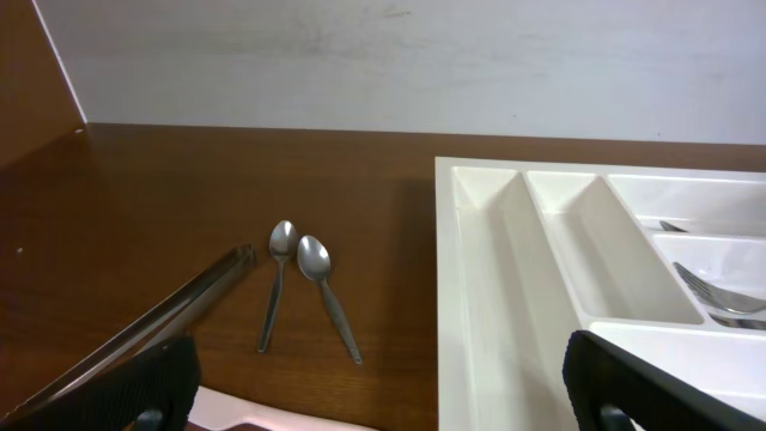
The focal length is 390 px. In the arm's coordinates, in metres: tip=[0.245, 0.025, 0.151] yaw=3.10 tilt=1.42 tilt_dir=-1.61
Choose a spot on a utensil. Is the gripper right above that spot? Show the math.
Utensil: at (283, 243)
Spot straight below the gripper: below the image
Gap right in the image ~ -0.096 m
Gap up in the image ~ 0.235 m
Image right, in the arm's axes = (cos(yaw), sin(yaw)) = (cos(3.10), sin(3.10)) = (-0.999, 0.042)
Image up, in the arm's axes = (-sin(yaw), cos(yaw)) = (-0.042, -0.999)
Move = gap right * image right + gap up * image up = -0.096 * (-0.999, 0.042) + 0.235 * (-0.042, -0.999) = (0.086, -0.239) m
Goal = tip + move = (0.245, 0.025) + (0.086, -0.239) = (0.331, -0.214) m
Length of the move = sqrt(0.086**2 + (-0.239)**2) = 0.254 m
Lined up (within 0.02 m)? 0.254 >= 0.02, so no
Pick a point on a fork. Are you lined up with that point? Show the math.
Fork: at (740, 304)
Spot straight below the gripper: below the image
Gap right in the image ~ 0.299 m
Gap up in the image ~ 0.164 m
Image right, in the arm's axes = (cos(yaw), sin(yaw)) = (cos(3.10), sin(3.10)) = (-0.999, 0.042)
Image up, in the arm's axes = (-sin(yaw), cos(yaw)) = (-0.042, -0.999)
Move = gap right * image right + gap up * image up = 0.299 * (-0.999, 0.042) + 0.164 * (-0.042, -0.999) = (-0.306, -0.151) m
Goal = tip + move = (0.245, 0.025) + (-0.306, -0.151) = (-0.061, -0.126) m
Length of the move = sqrt((-0.306)**2 + (-0.151)**2) = 0.341 m
Lined up (within 0.02 m)? 0.341 >= 0.02, so no
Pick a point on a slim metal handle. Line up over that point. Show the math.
Slim metal handle: at (339, 319)
Spot straight below the gripper: below the image
Gap right in the image ~ -0.034 m
Gap up in the image ~ 0.151 m
Image right, in the arm's axes = (cos(yaw), sin(yaw)) = (cos(3.10), sin(3.10)) = (-0.999, 0.042)
Image up, in the arm's axes = (-sin(yaw), cos(yaw)) = (-0.042, -0.999)
Move = gap right * image right + gap up * image up = -0.034 * (-0.999, 0.042) + 0.151 * (-0.042, -0.999) = (0.028, -0.152) m
Goal = tip + move = (0.245, 0.025) + (0.028, -0.152) = (0.273, -0.127) m
Length of the move = sqrt(0.028**2 + (-0.152)**2) = 0.155 m
Lined up before moving (within 0.02 m)? 0.155 >= 0.02, so no
